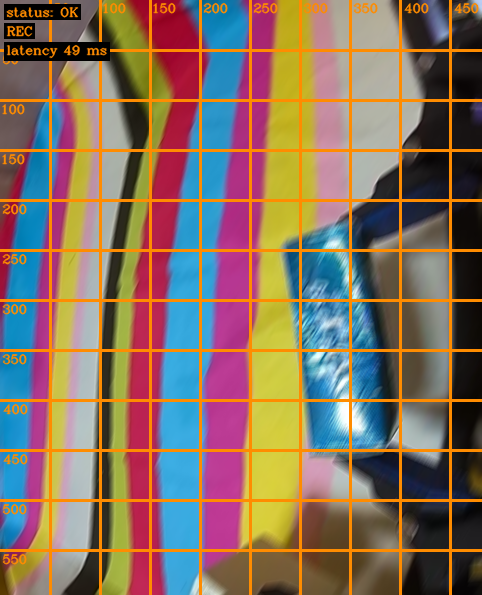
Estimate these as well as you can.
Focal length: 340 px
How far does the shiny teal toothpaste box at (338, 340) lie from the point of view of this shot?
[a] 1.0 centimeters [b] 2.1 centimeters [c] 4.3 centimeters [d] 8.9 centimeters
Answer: [d]
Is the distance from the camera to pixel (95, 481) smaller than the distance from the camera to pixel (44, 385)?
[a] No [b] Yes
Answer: [b]
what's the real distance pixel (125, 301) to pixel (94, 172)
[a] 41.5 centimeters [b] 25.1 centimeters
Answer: [b]
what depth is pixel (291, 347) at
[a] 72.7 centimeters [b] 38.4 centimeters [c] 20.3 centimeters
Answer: [c]
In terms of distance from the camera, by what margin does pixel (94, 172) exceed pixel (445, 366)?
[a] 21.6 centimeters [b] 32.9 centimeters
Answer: [b]
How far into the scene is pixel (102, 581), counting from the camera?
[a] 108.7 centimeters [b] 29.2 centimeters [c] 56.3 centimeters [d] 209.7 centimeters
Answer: [b]
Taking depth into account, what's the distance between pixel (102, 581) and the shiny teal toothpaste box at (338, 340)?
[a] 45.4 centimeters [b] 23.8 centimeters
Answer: [a]
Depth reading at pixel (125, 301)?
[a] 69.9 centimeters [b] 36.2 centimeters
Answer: [b]
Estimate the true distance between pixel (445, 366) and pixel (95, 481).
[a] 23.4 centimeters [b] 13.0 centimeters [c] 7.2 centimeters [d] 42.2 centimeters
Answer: [d]
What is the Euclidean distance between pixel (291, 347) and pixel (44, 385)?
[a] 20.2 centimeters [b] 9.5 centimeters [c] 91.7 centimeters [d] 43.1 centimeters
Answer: [d]
